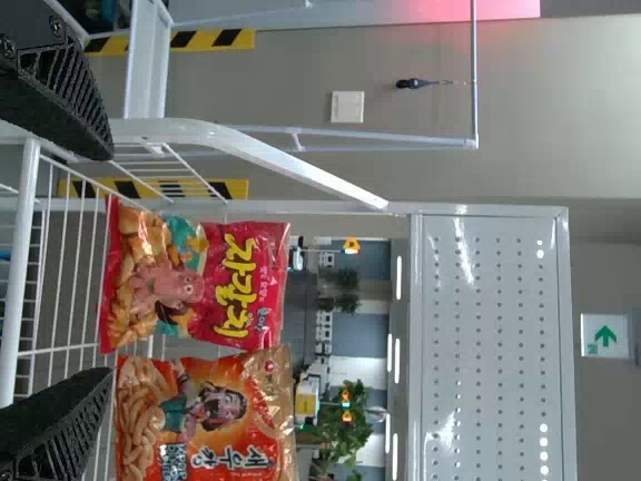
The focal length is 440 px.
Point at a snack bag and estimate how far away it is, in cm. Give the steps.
Location: (199, 422)
Edge pixels: (116, 427), (291, 416)
Apparent span = √((291 − 116)² + (427 − 416)²) = 175 px
Physical span ≈ 20.8 cm
Distance = focal length × physical span / apparent span = 440 × 20.8 / 175 = 52.3 cm
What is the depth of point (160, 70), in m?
1.59
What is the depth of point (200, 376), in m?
0.52
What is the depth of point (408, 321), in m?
0.55
